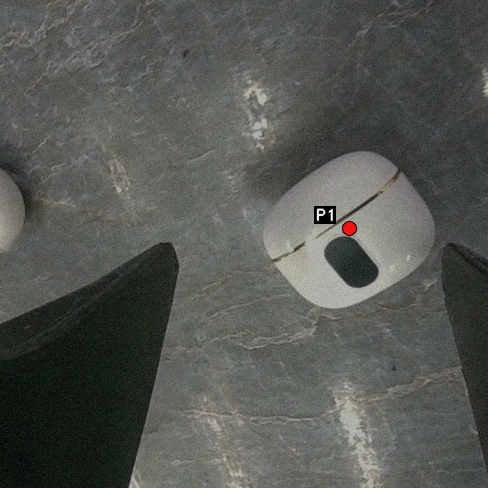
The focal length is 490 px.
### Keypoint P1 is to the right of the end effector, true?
yep

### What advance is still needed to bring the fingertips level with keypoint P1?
0.3 inches

